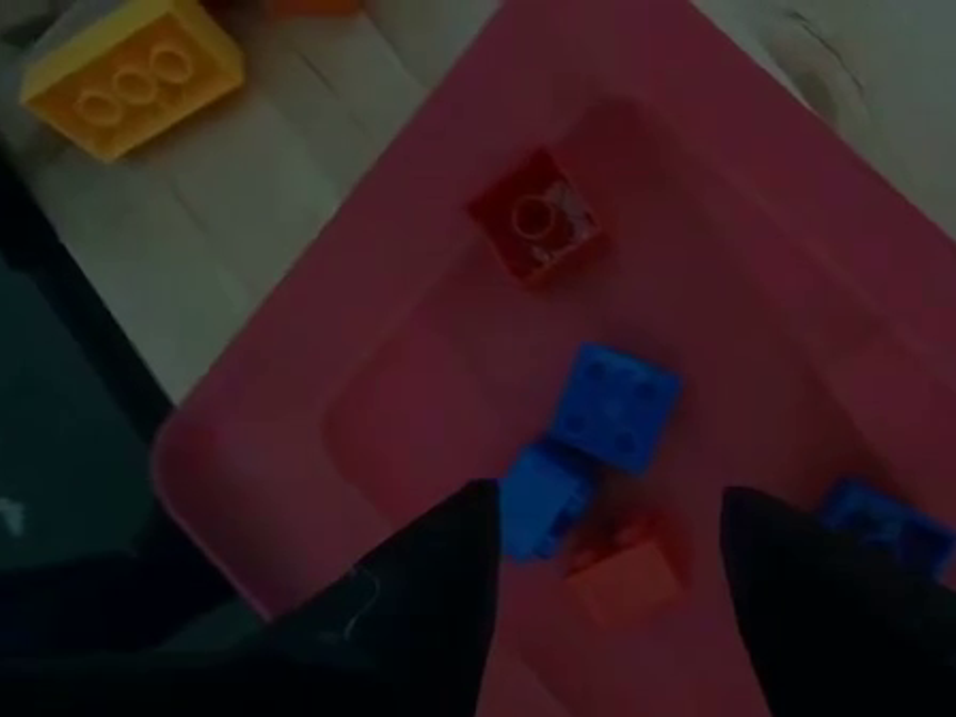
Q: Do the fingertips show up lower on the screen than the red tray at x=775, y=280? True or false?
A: True.
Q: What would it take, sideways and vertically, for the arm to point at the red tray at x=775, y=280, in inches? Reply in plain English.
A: 2.3 inches to the right and 0.4 inches up to line up with the red tray at x=775, y=280.
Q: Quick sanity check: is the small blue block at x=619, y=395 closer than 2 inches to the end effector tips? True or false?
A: False
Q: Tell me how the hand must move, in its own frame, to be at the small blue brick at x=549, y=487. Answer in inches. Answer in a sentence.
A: You'd move 0.5 inches to the left, 1.7 inches down and 3.4 inches forward.
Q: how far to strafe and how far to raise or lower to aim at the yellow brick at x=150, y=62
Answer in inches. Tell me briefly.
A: 5.6 inches to the left and 3.0 inches up.
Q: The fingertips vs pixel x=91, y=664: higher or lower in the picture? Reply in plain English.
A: In the picture, the fingertips appear higher than pixel x=91, y=664.
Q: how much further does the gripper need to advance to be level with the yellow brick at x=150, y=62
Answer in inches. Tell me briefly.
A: 6.0 inches more.
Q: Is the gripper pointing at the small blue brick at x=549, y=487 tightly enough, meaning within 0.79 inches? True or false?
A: False
